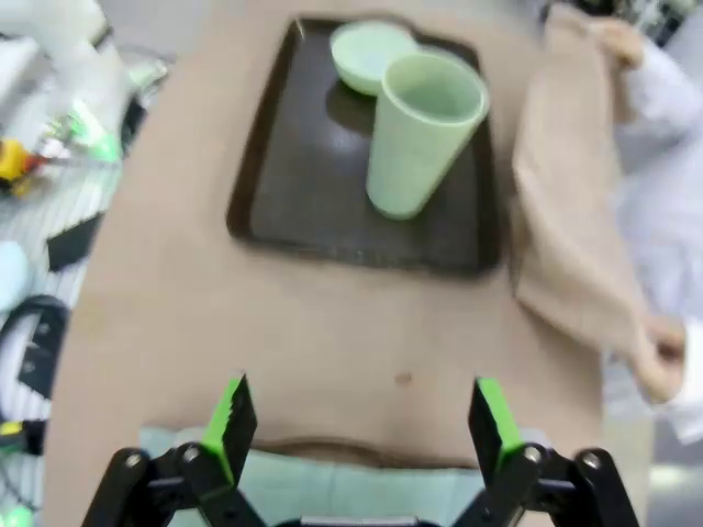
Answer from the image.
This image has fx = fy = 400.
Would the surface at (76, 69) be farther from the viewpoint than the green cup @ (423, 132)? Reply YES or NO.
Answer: YES
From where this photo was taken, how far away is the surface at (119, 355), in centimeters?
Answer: Roughly 34.3 cm
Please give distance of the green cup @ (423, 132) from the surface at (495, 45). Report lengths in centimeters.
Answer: Roughly 44.6 cm
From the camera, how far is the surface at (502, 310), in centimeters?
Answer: Roughly 40.1 cm
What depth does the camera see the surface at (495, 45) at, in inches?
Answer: Roughly 22.7 in
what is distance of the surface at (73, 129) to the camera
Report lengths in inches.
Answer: Roughly 21.1 in
